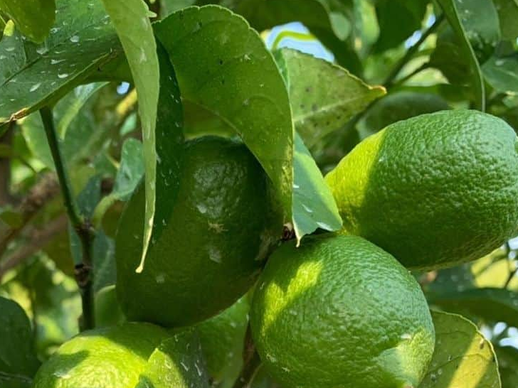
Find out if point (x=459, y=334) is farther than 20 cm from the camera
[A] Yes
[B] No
[A] Yes
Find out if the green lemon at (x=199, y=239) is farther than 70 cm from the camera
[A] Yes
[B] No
[B] No
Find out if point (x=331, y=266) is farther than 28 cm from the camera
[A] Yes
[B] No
[A] Yes
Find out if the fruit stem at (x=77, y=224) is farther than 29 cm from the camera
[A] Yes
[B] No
[A] Yes
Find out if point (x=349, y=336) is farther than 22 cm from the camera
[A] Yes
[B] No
[A] Yes
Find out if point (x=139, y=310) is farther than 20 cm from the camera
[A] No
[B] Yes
[B] Yes
